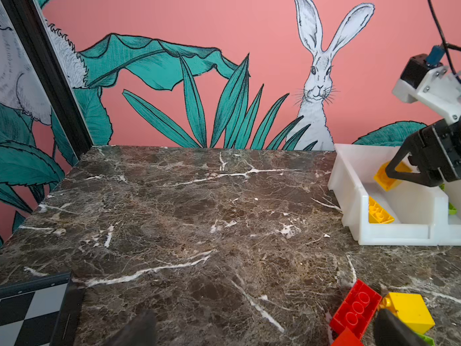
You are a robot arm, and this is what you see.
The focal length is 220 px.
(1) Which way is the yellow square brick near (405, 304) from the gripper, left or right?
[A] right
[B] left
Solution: [A]
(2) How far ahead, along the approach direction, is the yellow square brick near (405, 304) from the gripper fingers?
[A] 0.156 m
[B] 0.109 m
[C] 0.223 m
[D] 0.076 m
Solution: [B]
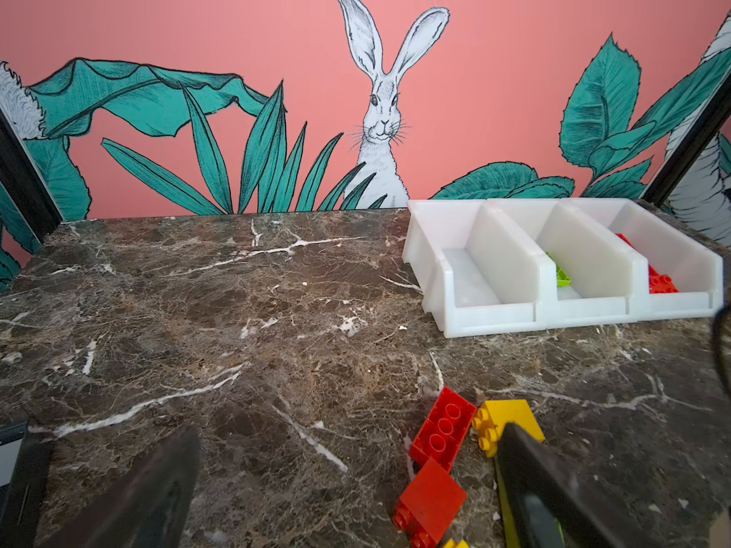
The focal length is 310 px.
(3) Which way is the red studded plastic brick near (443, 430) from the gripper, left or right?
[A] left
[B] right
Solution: [B]
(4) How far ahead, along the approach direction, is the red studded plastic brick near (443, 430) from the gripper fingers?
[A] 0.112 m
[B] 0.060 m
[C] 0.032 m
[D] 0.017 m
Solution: [A]
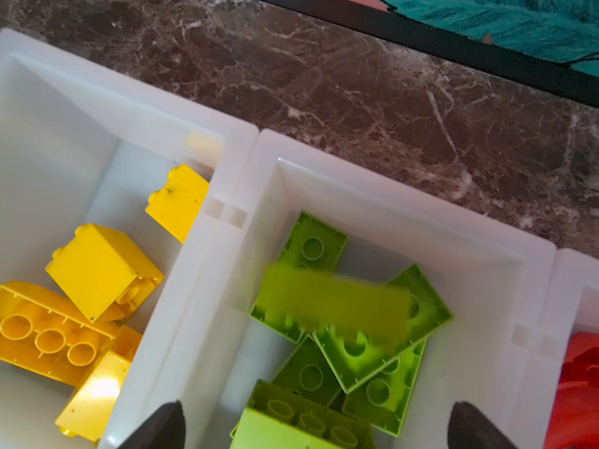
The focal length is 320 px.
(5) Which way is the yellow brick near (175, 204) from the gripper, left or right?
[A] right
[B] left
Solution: [B]
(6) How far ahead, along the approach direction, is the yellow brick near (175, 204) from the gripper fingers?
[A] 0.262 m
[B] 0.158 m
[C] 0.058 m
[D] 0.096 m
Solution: [D]
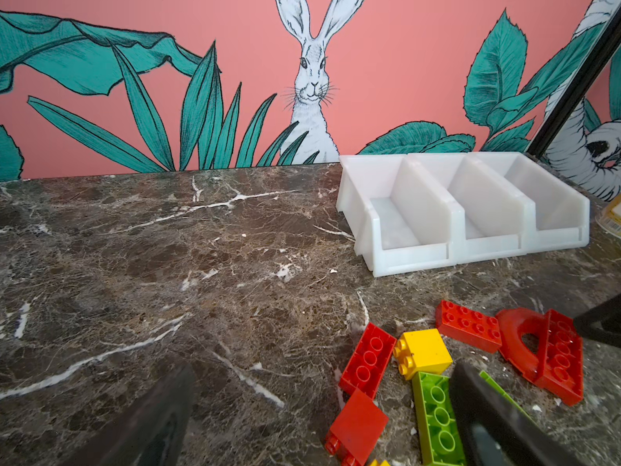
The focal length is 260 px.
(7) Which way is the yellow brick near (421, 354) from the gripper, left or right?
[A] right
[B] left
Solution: [A]
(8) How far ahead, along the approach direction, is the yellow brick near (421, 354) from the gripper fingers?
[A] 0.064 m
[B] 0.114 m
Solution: [B]
